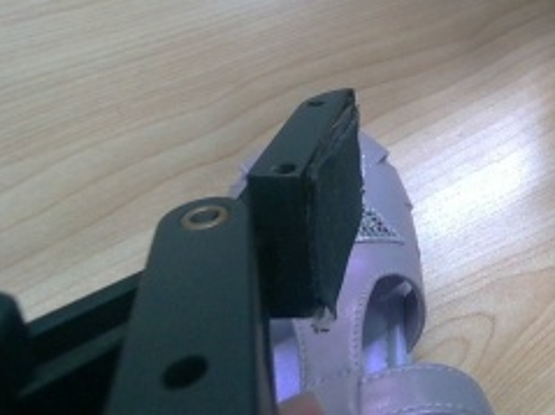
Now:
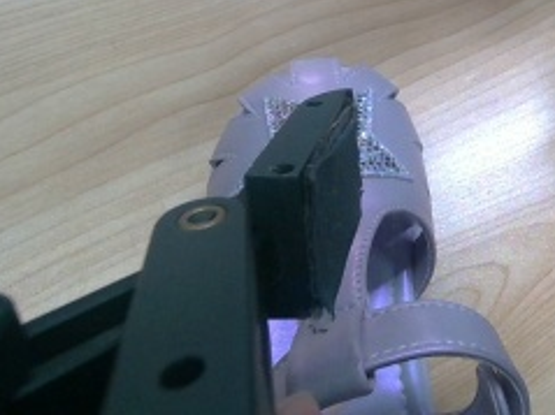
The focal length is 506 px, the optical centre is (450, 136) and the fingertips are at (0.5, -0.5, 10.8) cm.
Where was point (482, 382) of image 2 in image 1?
out of view
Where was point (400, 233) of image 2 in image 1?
[393, 288]
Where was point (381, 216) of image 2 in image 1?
[375, 281]
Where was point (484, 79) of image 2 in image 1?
[469, 134]
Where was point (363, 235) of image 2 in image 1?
[358, 298]
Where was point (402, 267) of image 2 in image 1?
[395, 322]
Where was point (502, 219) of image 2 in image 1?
[489, 269]
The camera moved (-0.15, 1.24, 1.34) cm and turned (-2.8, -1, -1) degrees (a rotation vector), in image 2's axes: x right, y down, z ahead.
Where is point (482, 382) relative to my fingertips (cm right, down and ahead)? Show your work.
Match in image 1: out of view, so can't triangulate
Estimated depth ≈ 11.5 cm
Right of the camera = (x - centre x) · depth / focal length = (482 - 450) · 11.5 / 506 = 0.7 cm
Down from the camera = (y - centre y) · depth / focal length = (382 - 136) · 11.5 / 506 = 5.6 cm
From the fingertips = (right, down, depth) - fingertips = (0.7, 5.6, 11.5) - (0.5, -0.5, 10.8) = (0.2, 6.1, 0.7) cm
Would closing now pinch that exact spot? no
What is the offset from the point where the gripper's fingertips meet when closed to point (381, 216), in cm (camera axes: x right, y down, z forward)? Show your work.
Match in image 1: (375, 281)
Lens distortion: small
Corrected for the turn = (375, 281) rotated by (2.8, 1, 1) degrees = (383, 253)
Disparity in y = 253 - 216 = 37 px
Pixels from centre = 253 - 136 = 117 px
Depth = (focal length · move down - pixels from centre · move ahead) / disparity = (506 · 1.24 - 117 · 1.34) / 37 = (627.44 - 156.78) / 37 = 470.66 / 37 = 12.7 cm
Right of the camera = (x - centre x) · depth / focal length = (381 - 450) · 12.7 / 506 = -1.7 cm
Down from the camera = (y - centre y) · depth / focal length = (216 - 136) · 12.7 / 506 = 2.0 cm
From the fingertips = (right, down, depth) - fingertips = (-1.7, 2.0, 12.7) - (0.5, -0.5, 10.8) = (-2.2, 2.5, 1.9) cm
Would closing now pinch that exact spot? no
